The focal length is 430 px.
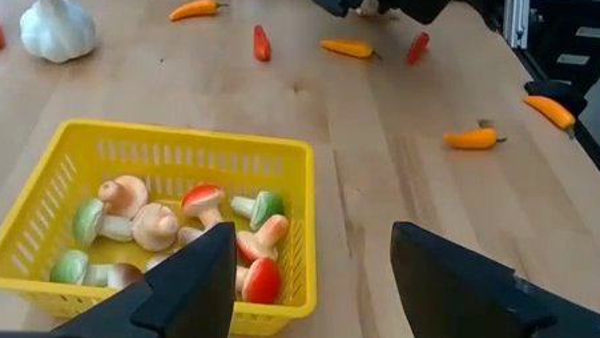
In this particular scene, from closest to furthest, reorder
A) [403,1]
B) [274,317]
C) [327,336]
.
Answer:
[274,317]
[327,336]
[403,1]

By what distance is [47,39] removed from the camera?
1.180ft

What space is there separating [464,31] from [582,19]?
0.20 m

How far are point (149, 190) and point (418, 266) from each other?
8.87 inches

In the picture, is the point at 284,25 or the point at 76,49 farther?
the point at 284,25

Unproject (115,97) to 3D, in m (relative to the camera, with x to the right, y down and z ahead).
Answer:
(-0.157, -0.060, 0.356)

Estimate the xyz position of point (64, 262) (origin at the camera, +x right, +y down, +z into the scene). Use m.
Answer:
(-0.125, 0.050, 0.220)

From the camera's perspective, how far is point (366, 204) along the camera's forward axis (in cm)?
31.5

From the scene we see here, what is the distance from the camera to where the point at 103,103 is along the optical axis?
13.78 inches

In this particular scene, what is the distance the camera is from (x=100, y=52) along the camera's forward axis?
39.9 centimetres

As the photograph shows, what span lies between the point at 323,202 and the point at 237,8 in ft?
0.95

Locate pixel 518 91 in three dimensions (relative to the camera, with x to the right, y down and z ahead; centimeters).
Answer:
(22.2, -7.9, 45.1)

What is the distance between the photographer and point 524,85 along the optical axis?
45.8 centimetres

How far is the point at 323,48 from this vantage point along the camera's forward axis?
45.6cm

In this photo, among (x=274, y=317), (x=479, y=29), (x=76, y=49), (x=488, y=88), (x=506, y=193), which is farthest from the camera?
(x=479, y=29)

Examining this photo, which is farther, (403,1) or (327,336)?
(403,1)

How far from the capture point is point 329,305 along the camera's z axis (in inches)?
10.07

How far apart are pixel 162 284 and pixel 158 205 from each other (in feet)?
0.66

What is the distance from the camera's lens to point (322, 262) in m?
0.28

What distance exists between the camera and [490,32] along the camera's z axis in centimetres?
53.5

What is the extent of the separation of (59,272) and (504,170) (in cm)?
33.2

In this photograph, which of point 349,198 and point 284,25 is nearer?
point 349,198

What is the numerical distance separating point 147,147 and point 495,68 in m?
0.39
